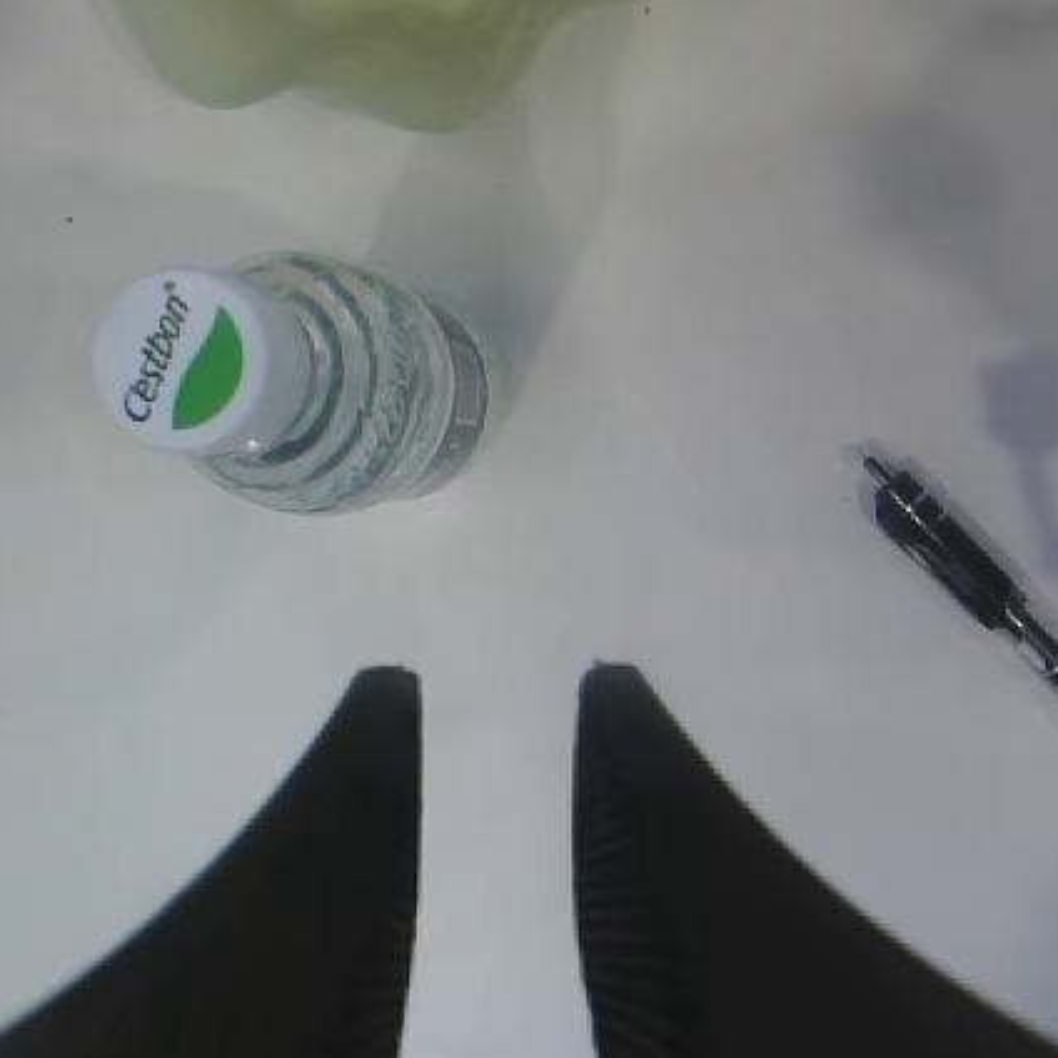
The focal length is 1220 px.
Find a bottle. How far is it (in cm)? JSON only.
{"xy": [313, 385], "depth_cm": 22.2}
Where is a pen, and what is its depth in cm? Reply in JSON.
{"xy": [912, 517], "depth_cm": 34.8}
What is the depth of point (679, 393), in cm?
36.7
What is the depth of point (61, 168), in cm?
40.2
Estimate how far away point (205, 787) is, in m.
0.39
